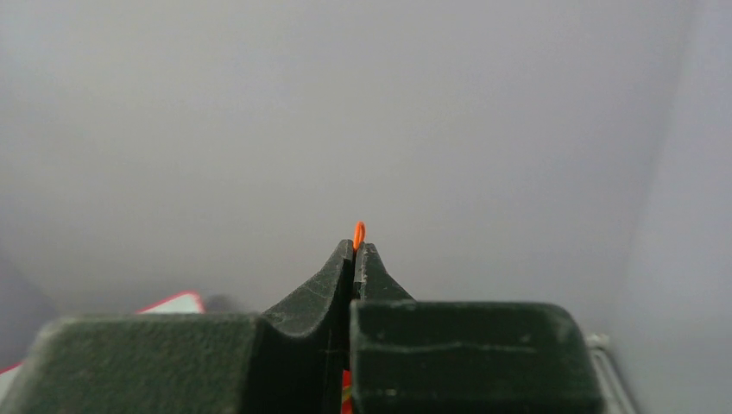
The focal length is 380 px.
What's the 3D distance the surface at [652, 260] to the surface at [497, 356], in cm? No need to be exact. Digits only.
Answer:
69
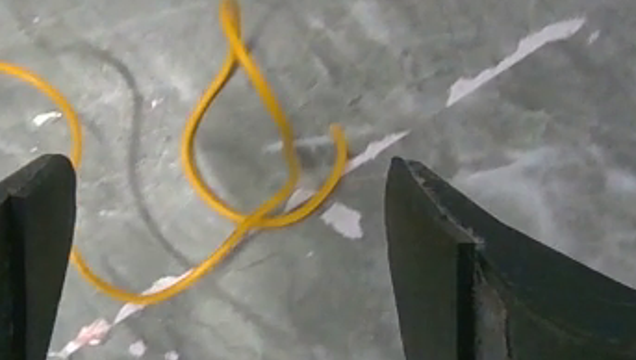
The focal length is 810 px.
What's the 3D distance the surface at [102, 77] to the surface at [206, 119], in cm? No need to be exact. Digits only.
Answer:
3
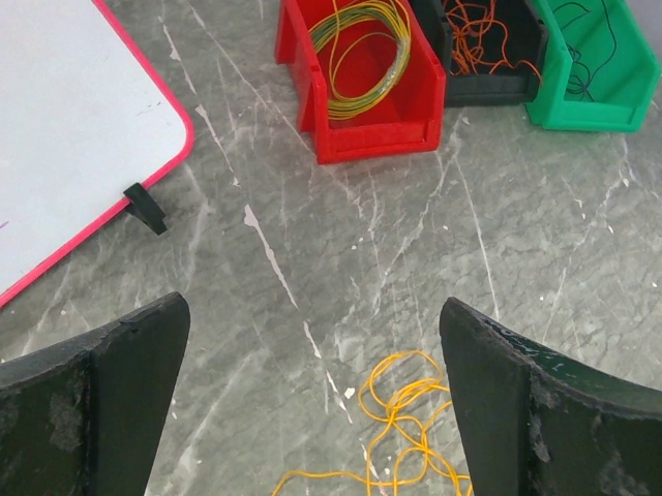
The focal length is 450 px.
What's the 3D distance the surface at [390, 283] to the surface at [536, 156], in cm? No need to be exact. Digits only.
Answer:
24
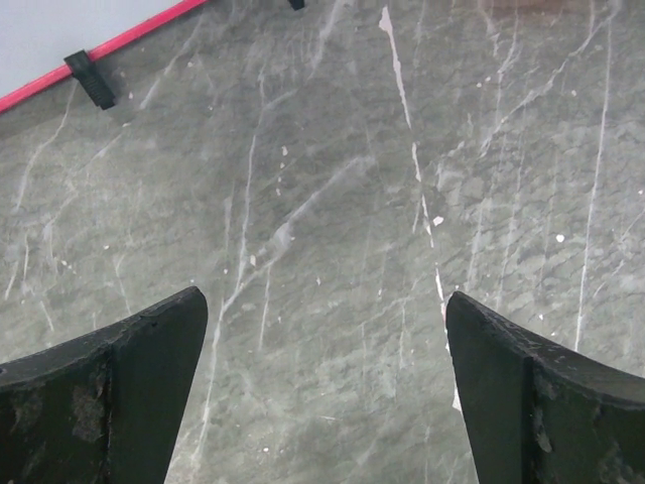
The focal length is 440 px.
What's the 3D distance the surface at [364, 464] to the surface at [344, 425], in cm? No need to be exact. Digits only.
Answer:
3
